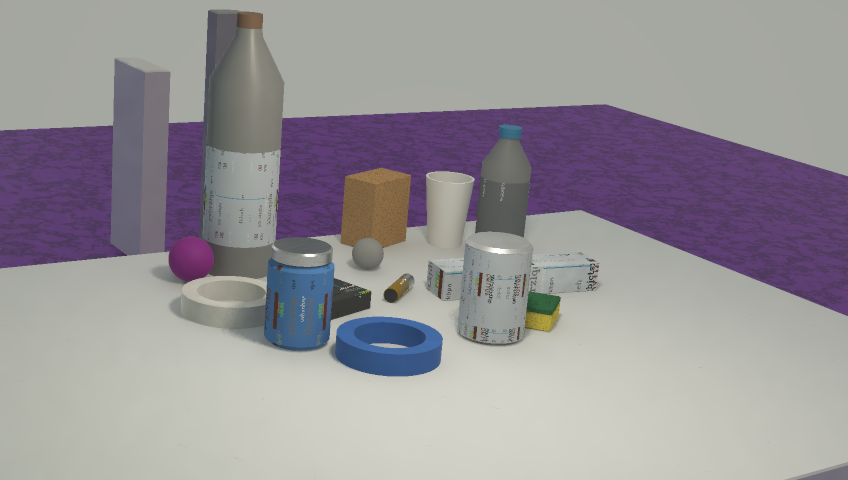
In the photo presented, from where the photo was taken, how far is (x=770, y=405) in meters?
1.373

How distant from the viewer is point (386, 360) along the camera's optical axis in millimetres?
1356

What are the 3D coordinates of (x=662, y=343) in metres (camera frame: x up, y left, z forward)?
(-0.117, -0.269, 1.525)

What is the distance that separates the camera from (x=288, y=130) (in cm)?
644.2

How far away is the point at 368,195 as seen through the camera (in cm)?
175.3

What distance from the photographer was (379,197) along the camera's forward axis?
1757 mm

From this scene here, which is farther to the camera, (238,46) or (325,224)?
(325,224)

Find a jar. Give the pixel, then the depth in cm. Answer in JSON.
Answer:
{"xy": [299, 293], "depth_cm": 138.3}

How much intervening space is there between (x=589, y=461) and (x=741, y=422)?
201 mm

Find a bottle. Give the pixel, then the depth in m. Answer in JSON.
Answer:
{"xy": [243, 153], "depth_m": 1.570}

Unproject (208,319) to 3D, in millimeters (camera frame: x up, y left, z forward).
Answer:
(-85, 231, 1451)

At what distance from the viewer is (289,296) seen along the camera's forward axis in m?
1.385

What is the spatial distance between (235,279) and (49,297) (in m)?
0.205

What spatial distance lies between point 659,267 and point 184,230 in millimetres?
3103

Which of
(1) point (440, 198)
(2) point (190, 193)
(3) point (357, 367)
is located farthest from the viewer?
(2) point (190, 193)

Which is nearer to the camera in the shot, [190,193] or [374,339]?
[374,339]

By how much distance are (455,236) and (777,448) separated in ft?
2.124

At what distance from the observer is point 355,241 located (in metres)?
1.779

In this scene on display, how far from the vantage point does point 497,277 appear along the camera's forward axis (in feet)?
4.743
